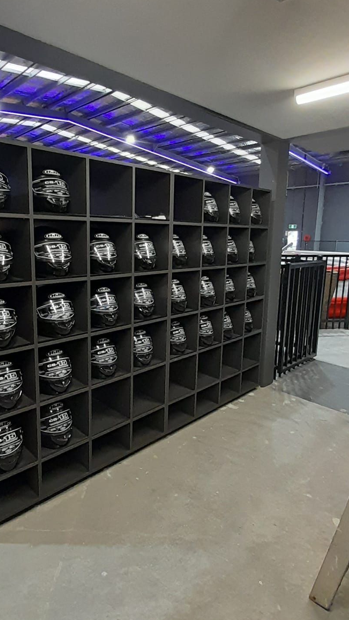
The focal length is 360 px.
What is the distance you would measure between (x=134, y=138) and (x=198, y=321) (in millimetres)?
5962

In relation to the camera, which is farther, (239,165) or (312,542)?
(239,165)

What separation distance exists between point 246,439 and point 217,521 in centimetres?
95

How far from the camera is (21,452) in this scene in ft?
6.99

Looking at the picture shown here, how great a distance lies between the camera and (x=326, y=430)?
10.8 ft

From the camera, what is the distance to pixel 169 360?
289 centimetres

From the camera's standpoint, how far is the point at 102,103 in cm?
565

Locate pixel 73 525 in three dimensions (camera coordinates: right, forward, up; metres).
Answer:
(-0.57, 2.07, -1.18)

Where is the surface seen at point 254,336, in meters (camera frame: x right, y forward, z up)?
(0.86, 4.06, -0.27)

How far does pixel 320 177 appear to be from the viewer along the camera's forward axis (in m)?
11.6

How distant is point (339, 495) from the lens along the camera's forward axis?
248 centimetres

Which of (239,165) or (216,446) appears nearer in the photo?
(216,446)

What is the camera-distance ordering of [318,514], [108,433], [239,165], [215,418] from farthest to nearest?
[239,165] → [215,418] → [108,433] → [318,514]

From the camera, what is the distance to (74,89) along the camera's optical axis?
5.07m

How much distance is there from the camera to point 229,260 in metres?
3.50

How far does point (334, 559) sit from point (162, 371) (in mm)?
1558

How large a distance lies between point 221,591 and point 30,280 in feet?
5.74

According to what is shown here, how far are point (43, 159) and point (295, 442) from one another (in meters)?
2.79

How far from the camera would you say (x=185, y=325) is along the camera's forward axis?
10.5ft

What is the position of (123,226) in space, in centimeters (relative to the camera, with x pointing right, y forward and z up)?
(-36, 244, 58)

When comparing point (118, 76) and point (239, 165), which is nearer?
point (118, 76)

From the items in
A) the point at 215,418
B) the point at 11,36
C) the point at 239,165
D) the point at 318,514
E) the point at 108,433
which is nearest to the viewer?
the point at 11,36

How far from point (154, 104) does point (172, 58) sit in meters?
0.66
